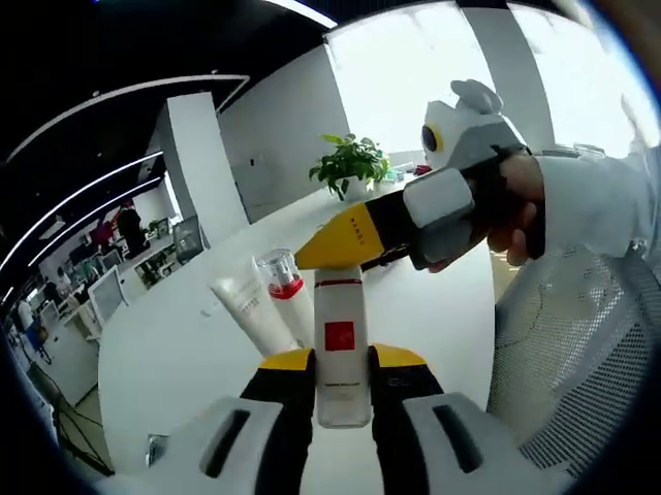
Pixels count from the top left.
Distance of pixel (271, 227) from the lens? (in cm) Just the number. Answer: 104.2
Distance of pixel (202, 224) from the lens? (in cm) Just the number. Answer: 244.0
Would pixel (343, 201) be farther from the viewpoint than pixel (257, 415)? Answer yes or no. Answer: yes
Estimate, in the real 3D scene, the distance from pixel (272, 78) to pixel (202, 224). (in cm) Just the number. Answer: 234.5
